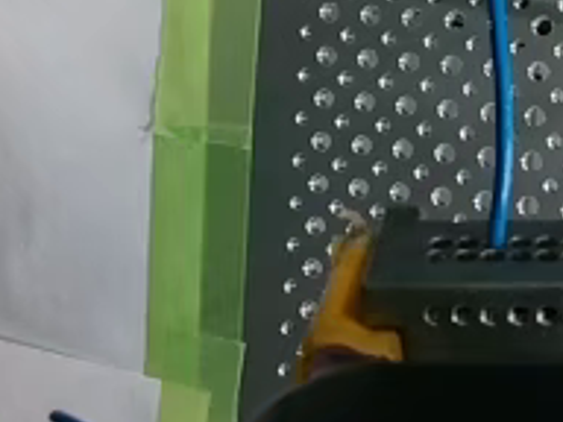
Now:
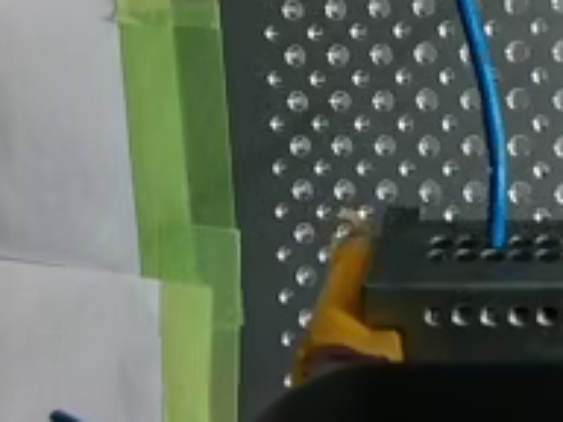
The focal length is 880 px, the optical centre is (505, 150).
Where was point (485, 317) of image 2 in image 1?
moved
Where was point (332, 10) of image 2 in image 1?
[358, 146]
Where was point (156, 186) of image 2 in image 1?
[169, 290]
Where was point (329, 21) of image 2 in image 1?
[354, 156]
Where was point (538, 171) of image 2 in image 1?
hidden
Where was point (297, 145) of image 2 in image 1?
[309, 266]
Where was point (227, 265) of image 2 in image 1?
[228, 373]
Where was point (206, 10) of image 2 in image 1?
[240, 131]
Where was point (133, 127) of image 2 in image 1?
[154, 232]
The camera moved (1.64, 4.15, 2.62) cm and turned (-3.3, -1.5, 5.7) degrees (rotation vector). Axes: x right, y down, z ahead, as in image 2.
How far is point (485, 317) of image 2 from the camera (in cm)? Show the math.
In image 1: it moved, so can't triangulate
Depth ≈ 11.6 cm
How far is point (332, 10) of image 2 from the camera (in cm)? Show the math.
In image 1: (358, 146)
Lens distortion: small
Corrected for the turn = (358, 146) rotated by (3.3, 1.5, -5.7) degrees = (379, 109)
Shift in y = 109 - 10 = 99 px
Pixels from centre = 109 - 150 = -41 px
Depth = (focal length · move down - pixels from centre · move ahead) / shift = (880 · 4.15 - (-41) · 2.62) / 99 = (3652 - (-107.42)) / 99 = 3759.42 / 99 = 38.0 cm
